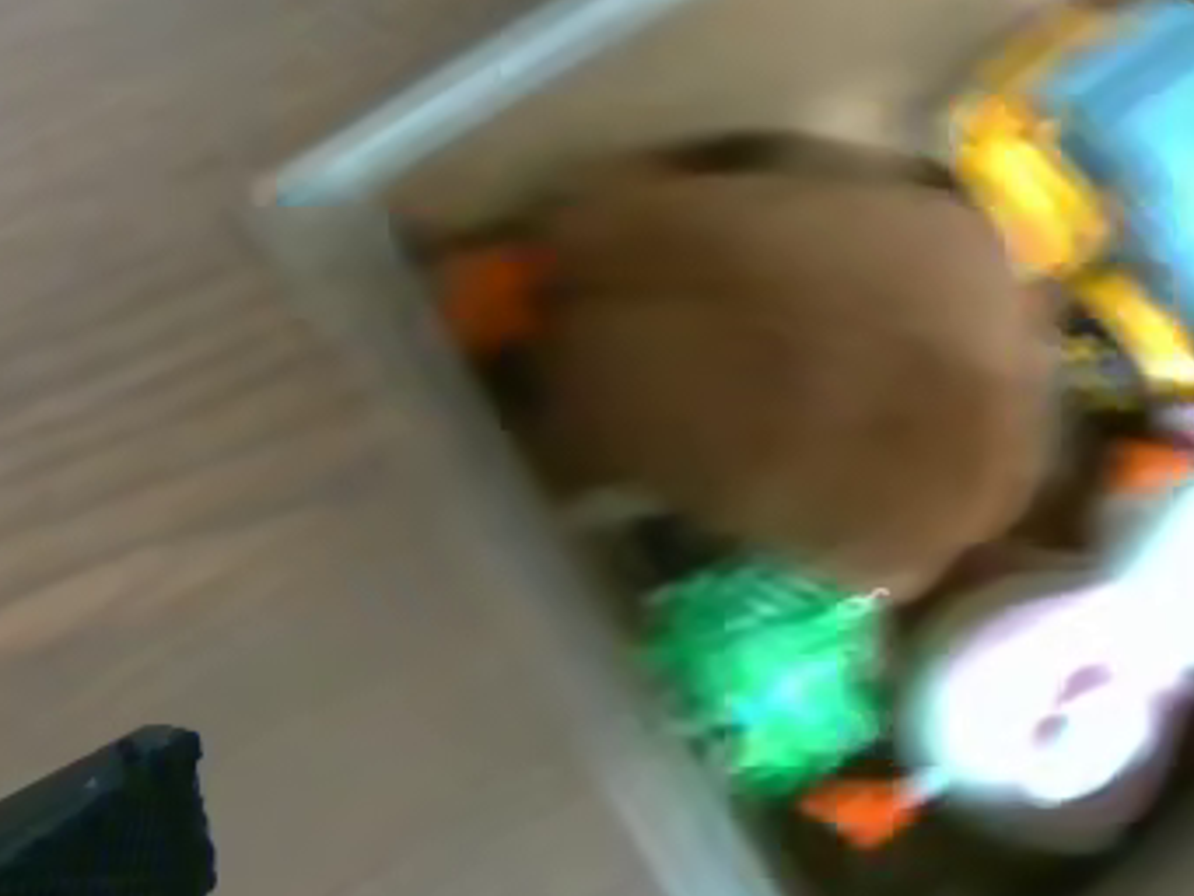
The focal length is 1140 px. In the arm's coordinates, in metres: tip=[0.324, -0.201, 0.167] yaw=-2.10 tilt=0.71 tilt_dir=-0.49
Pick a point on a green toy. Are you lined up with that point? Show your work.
Green toy: at (779, 659)
Where the gripper would land if lowered vertically: (751, 733)
Error right in the image ≈ 0.005 m
Error up in the image ≈ 0.015 m
Image right, in the arm's axes = (cos(yaw), sin(yaw)) = (cos(-2.10), sin(-2.10)) = (-0.505, -0.863)
Image up, in the arm's axes = (-sin(yaw), cos(yaw)) = (0.863, -0.505)
Move = error right · image right + error up · image up = 0.005 · (-0.505, -0.863) + 0.015 · (0.863, -0.505) = (0.010, -0.012) m
New position = tip + move = (0.324, -0.201) + (0.010, -0.012) = (0.334, -0.213) m
Length of the move = √(0.010² + (-0.012)²) = 0.016 m
Lined up (within 0.02 m)? 0.016 < 0.02, so yes
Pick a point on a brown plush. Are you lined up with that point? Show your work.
Brown plush: at (796, 372)
Where the gripper would land if lowered vertically: (751, 733)
Error right in the image ≈ 0.008 m
Error up in the image ≈ 0.061 m
Image right, in the arm's axes = (cos(yaw), sin(yaw)) = (cos(-2.10), sin(-2.10)) = (-0.505, -0.863)
Image up, in the arm's axes = (-sin(yaw), cos(yaw)) = (0.863, -0.505)
Move = error right · image right + error up · image up = 0.008 · (-0.505, -0.863) + 0.061 · (0.863, -0.505) = (0.049, -0.038) m
New position = tip + move = (0.324, -0.201) + (0.049, -0.038) = (0.373, -0.239) m
Length of the move = √(0.049² + (-0.038)²) = 0.062 m
Lined up (within 0.02 m)? 0.062 ≥ 0.02, so no
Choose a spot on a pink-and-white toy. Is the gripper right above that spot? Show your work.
Pink-and-white toy: at (1185, 631)
Where the gripper would land if lowered vertically: (751, 733)
Error right in the image ≈ 0.080 m
Error up in the image ≈ 0.019 m
Image right, in the arm's axes = (cos(yaw), sin(yaw)) = (cos(-2.10), sin(-2.10)) = (-0.505, -0.863)
Image up, in the arm's axes = (-sin(yaw), cos(yaw)) = (0.863, -0.505)
Move = error right · image right + error up · image up = 0.080 · (-0.505, -0.863) + 0.019 · (0.863, -0.505) = (-0.024, -0.079) m
New position = tip + move = (0.324, -0.201) + (-0.024, -0.079) = (0.300, -0.280) m
Length of the move = √((-0.024)² + (-0.079)²) = 0.083 m
Lined up (within 0.02 m)? 0.083 ≥ 0.02, so no
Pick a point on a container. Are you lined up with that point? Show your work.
Container: at (621, 29)
Where the gripper would land if lowered vertically: (751, 733)
Error right in the image ≈ -0.023 m
Error up in the image ≈ 0.122 m
Image right, in the arm's axes = (cos(yaw), sin(yaw)) = (cos(-2.10), sin(-2.10)) = (-0.505, -0.863)
Image up, in the arm's axes = (-sin(yaw), cos(yaw)) = (0.863, -0.505)
Move = error right · image right + error up · image up = -0.023 · (-0.505, -0.863) + 0.122 · (0.863, -0.505) = (0.117, -0.042) m
New position = tip + move = (0.324, -0.201) + (0.117, -0.042) = (0.441, -0.243) m
Length of the move = √(0.117² + (-0.042)²) = 0.124 m
Lined up (within 0.02 m)? 0.124 ≥ 0.02, so no
